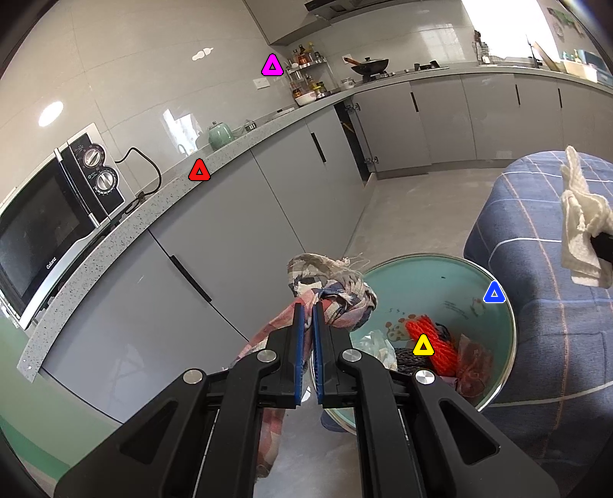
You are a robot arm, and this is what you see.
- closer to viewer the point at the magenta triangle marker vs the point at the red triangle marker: point at the red triangle marker
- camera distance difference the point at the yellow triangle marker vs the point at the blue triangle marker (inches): 3.8
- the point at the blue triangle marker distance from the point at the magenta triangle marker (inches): 86.8
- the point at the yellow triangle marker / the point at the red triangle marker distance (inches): 22.3
